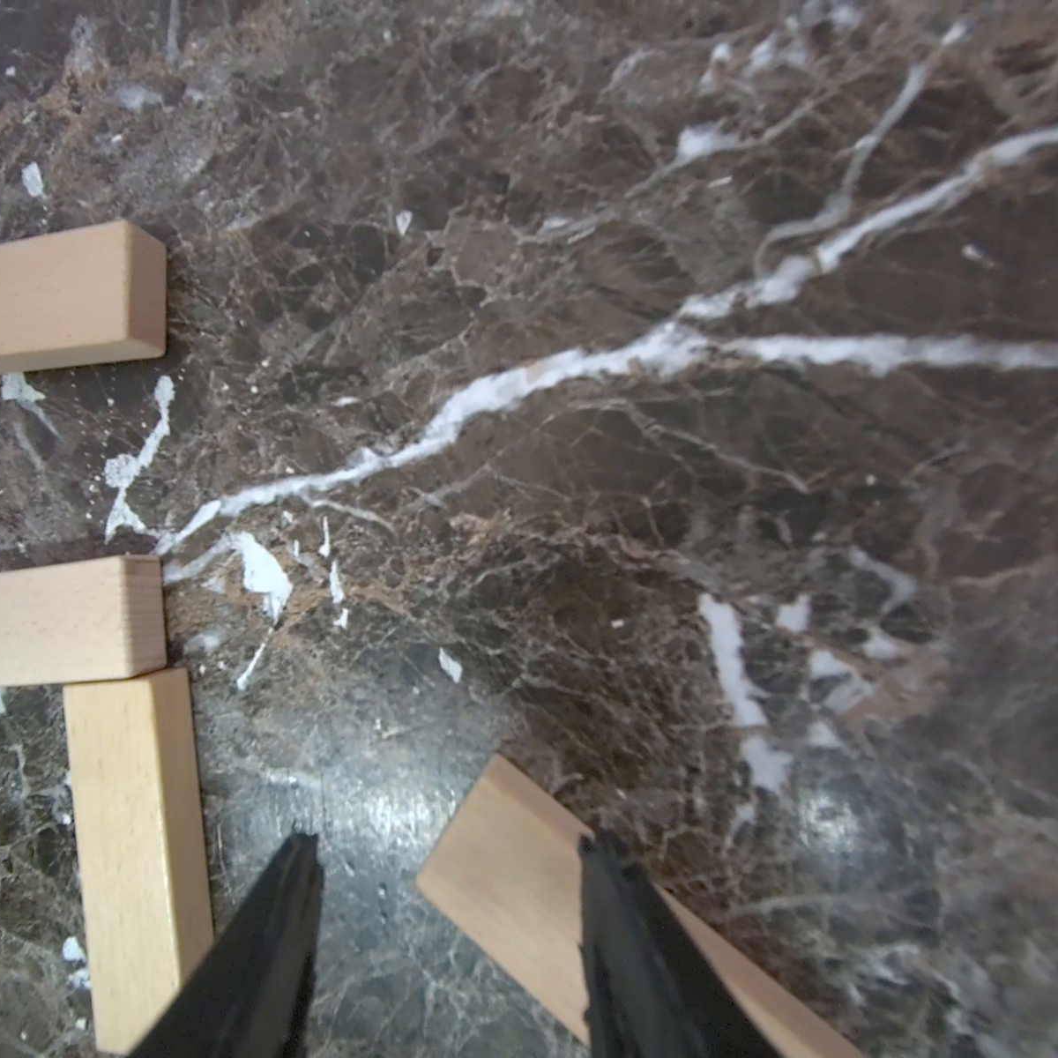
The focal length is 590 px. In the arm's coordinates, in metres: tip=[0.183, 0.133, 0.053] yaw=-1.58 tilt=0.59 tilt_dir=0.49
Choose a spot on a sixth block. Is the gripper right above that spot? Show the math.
Sixth block: pixel (522, 879)
Spot straight below the gripper: (493, 797)
Offset right in the picture ~ 0.006 m
Offset up in the picture ~ -0.015 m
Picture right, in the arm's axes = (cos(yaw), sin(yaw)) = (cos(-1.58), sin(-1.58)) = (-0.009, -1.000)
Picture up, in the arm's axes = (-sin(yaw), cos(yaw)) = (1.000, -0.009)
Move = offset right * picture right + offset up * picture up = 0.006 * (-0.009, -1.000) + (-0.015) * (1.000, -0.009) = (-0.015, -0.006) m
Goal = tip + move = (0.183, 0.133) + (-0.015, -0.006) = (0.168, 0.127) m
Length of the move = sqrt((-0.015)**2 + (-0.006)**2) = 0.016 m
Lined up (within 0.02 m)? 0.016 < 0.02, so yes
